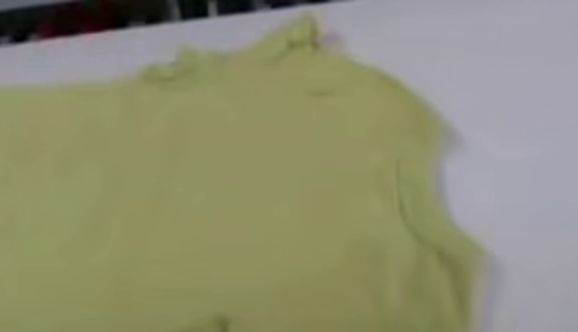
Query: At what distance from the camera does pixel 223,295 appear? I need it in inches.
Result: approximately 14.0 inches
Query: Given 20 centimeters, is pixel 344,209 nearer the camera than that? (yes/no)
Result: no
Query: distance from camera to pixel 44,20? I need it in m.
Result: approximately 1.367 meters
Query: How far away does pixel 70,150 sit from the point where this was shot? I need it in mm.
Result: approximately 511 millimeters
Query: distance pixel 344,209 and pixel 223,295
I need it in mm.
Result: approximately 101 millimeters
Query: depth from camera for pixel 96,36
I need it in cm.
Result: approximately 72.1 centimeters
